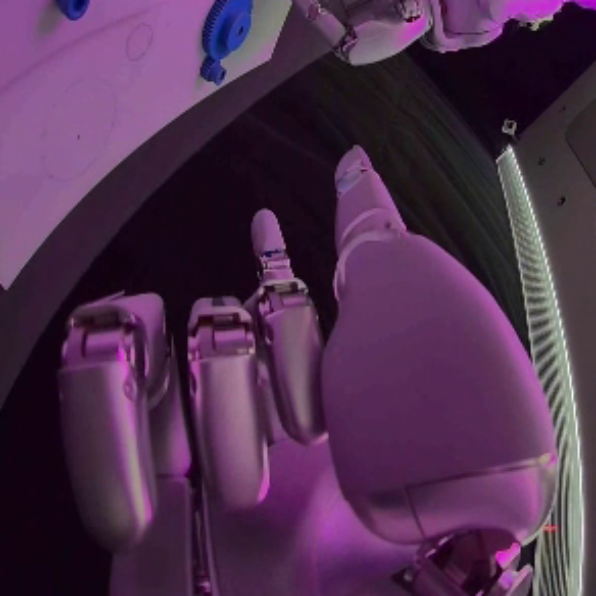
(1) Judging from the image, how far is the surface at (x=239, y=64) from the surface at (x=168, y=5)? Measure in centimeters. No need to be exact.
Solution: ~14 centimeters
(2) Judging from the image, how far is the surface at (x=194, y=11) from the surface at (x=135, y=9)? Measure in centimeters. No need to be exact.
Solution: ~6 centimeters
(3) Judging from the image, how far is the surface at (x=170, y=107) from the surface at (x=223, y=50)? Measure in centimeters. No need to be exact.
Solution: ~7 centimeters
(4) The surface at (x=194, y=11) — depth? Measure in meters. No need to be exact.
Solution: ~0.17 meters
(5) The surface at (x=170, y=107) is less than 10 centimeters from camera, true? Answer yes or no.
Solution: no
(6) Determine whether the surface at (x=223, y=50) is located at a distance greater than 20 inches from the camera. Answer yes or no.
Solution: no
